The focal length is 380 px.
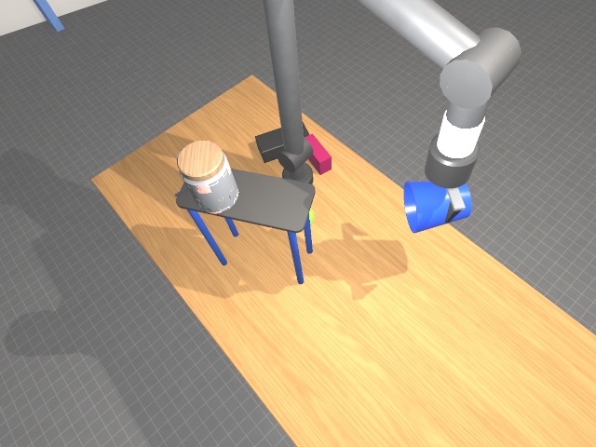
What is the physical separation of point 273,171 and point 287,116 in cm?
26.5

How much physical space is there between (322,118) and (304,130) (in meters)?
1.070

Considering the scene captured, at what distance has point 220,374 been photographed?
56.35 inches

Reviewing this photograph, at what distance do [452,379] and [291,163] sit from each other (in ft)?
1.802

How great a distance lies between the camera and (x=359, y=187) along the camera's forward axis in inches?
37.72

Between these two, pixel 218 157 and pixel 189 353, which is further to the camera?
pixel 189 353

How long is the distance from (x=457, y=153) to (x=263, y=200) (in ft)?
1.017

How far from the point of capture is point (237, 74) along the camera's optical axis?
2238mm

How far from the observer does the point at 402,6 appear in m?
0.414

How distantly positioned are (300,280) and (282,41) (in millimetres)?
470

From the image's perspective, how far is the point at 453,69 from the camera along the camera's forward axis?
1.333 feet

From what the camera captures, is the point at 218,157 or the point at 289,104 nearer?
the point at 218,157

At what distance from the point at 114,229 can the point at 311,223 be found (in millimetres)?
1259

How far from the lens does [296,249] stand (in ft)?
2.254

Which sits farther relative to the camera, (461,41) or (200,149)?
(200,149)

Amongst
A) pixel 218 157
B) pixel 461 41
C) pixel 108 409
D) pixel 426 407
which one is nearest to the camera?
pixel 461 41

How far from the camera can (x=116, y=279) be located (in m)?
1.652

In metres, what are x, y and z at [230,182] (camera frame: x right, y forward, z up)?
(-0.106, 0.600, 0.064)

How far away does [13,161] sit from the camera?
6.665ft

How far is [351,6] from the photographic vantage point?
8.121 feet

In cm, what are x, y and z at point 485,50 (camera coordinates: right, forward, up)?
(19.3, 39.2, 17.8)

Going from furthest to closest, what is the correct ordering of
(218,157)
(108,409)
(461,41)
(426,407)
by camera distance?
(108,409) > (426,407) > (218,157) > (461,41)

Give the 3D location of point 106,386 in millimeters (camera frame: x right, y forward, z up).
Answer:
(-725, 1440, -619)
